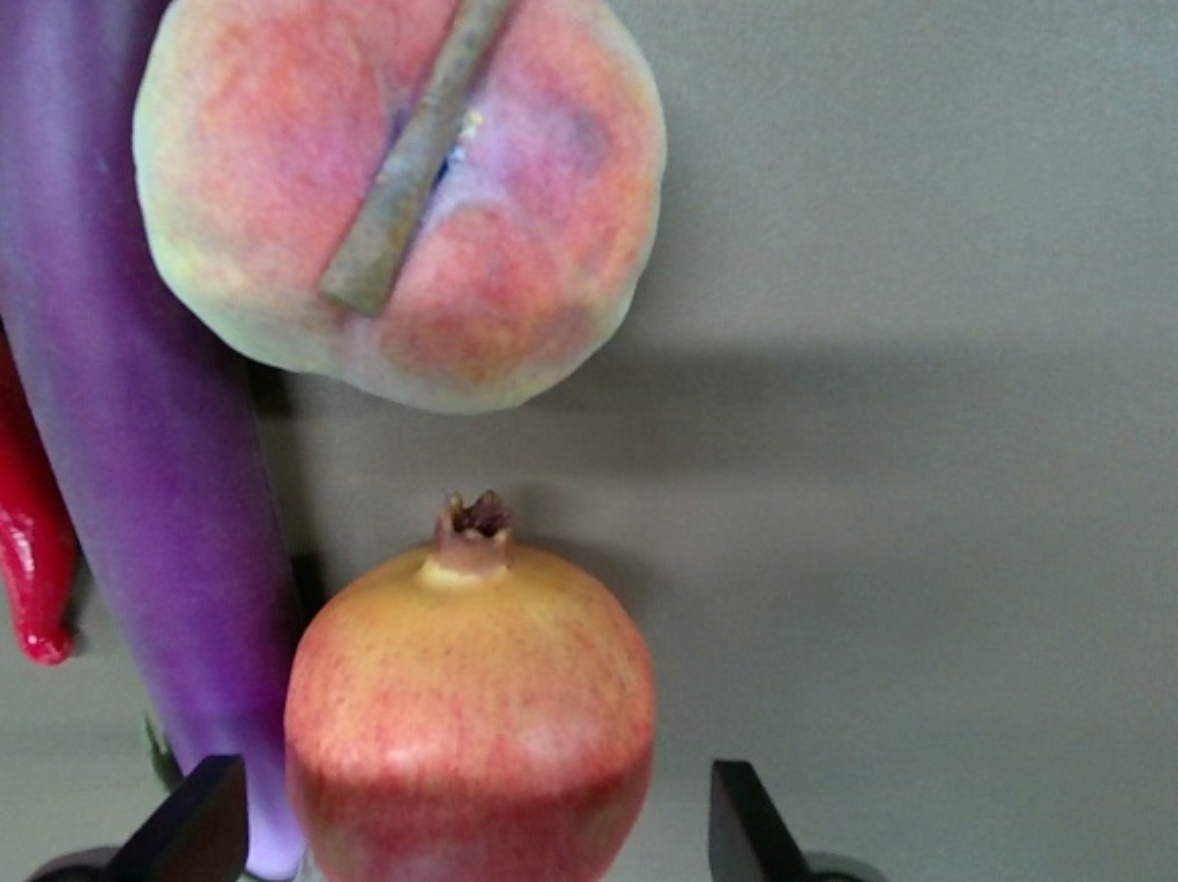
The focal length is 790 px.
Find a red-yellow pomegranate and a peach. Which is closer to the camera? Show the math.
Red-yellow pomegranate: pixel (471, 697), depth ≈ 13.4 cm
Peach: pixel (276, 102), depth ≈ 9.8 cm
Comparison: 9.8 < 13.4
Closer to the camera: peach
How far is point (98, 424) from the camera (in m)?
0.146
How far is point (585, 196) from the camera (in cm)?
11.1
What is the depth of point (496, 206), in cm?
10.8
